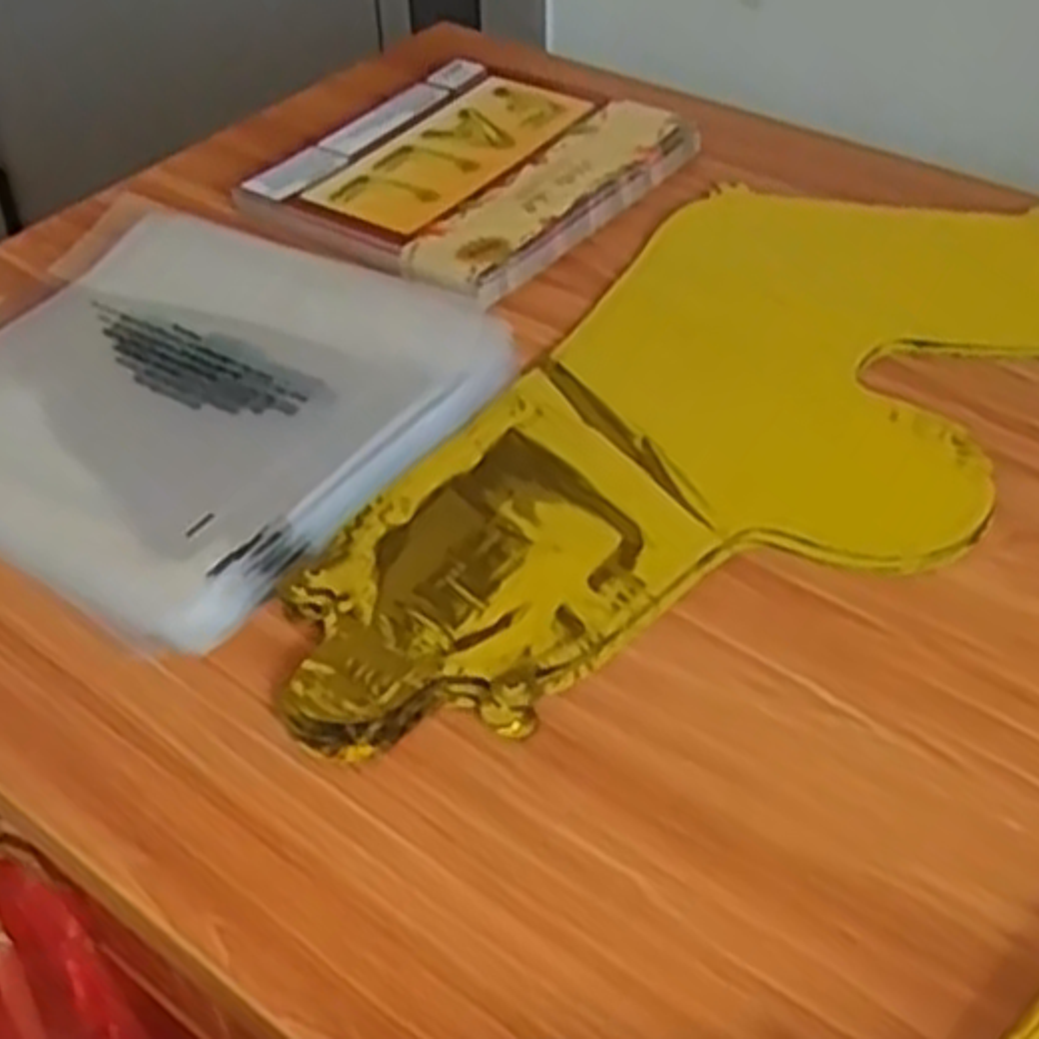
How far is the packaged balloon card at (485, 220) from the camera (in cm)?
71.2
